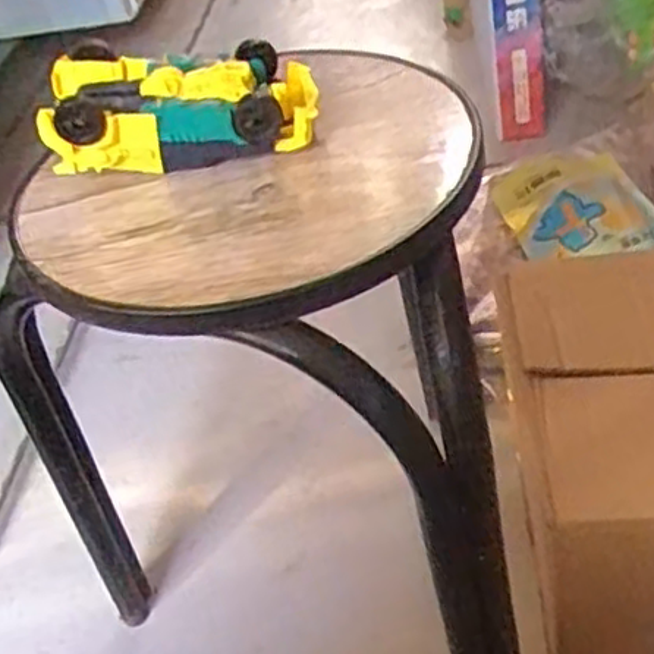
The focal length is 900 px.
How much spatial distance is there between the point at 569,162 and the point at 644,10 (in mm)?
245

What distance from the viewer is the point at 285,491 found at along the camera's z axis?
907mm

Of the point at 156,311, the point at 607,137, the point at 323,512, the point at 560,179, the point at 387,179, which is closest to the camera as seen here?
the point at 156,311

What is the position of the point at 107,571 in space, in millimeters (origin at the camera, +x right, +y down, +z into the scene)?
(-190, 212, 773)

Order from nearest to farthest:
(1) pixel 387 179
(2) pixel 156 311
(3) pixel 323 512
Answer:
(2) pixel 156 311 < (1) pixel 387 179 < (3) pixel 323 512

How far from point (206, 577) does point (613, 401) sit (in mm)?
431

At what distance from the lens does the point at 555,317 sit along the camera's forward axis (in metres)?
0.684

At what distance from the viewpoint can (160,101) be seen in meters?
0.528

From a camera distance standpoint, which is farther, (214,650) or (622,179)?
(622,179)

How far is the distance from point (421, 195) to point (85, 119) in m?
0.191

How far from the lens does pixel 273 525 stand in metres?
0.879

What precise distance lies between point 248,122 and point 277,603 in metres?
0.479

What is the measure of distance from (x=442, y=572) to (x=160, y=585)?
1.323 feet

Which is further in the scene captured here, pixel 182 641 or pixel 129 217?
pixel 182 641

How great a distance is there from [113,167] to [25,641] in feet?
1.693

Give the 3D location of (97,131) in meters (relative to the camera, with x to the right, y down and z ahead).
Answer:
(-0.126, -0.108, 0.503)

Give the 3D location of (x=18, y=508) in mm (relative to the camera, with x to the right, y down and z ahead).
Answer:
(-329, 193, 957)

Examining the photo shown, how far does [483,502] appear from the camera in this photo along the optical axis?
1.665 feet

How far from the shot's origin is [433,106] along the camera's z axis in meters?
0.553

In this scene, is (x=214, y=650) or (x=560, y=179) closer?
(x=214, y=650)

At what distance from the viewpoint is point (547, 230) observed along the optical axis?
951 mm

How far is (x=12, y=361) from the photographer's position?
24.21 inches

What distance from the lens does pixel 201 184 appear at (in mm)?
529
